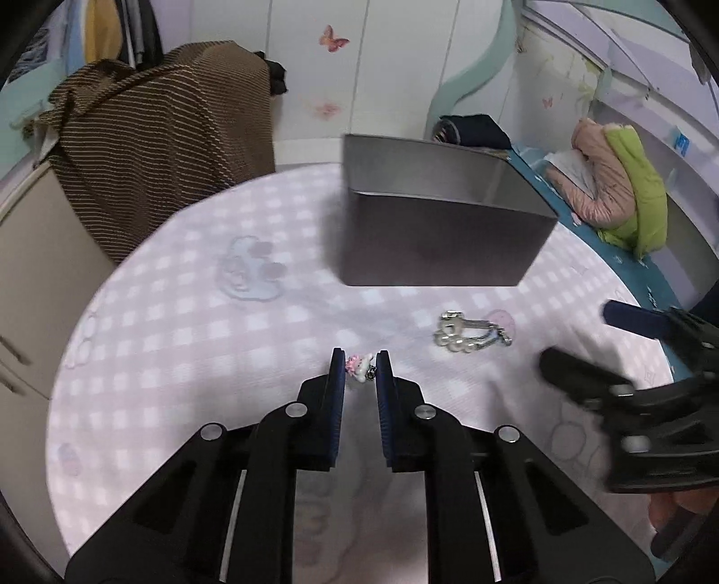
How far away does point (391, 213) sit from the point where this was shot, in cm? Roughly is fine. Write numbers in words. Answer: fourteen centimetres
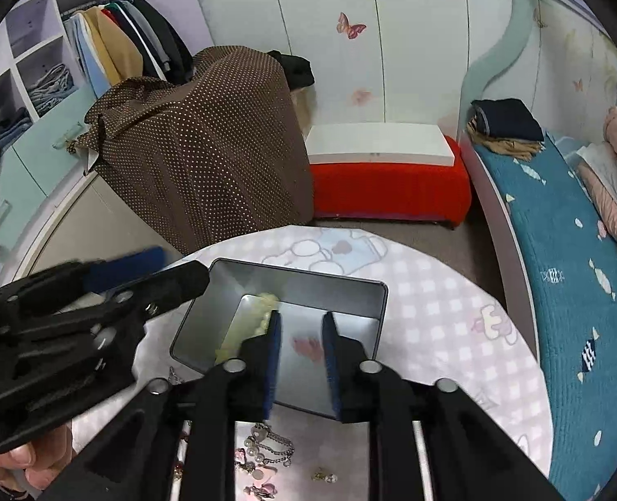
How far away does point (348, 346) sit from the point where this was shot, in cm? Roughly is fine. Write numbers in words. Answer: nine centimetres
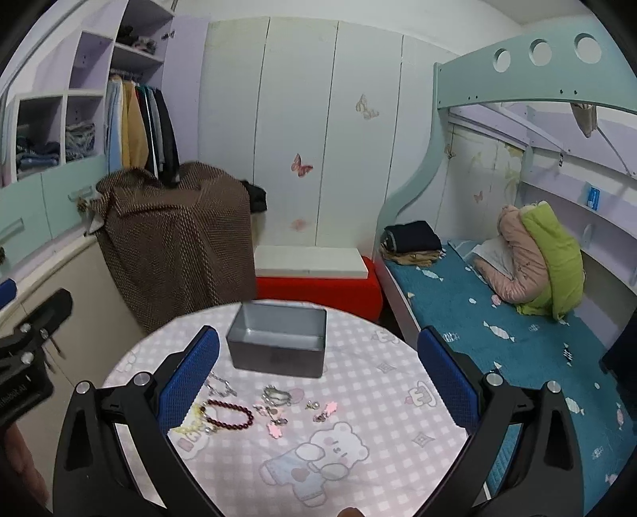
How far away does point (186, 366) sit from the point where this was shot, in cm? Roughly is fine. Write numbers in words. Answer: eight centimetres
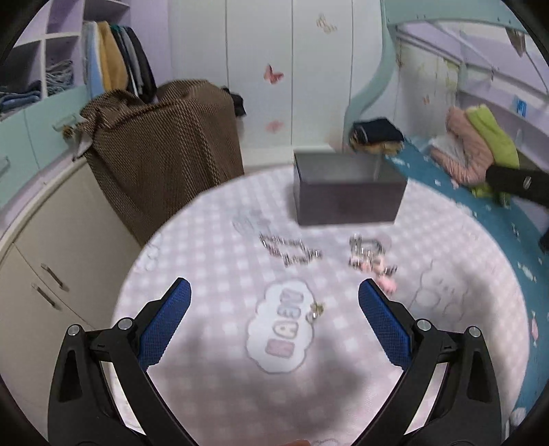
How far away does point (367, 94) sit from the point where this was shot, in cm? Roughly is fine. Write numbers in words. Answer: one hundred fourteen centimetres
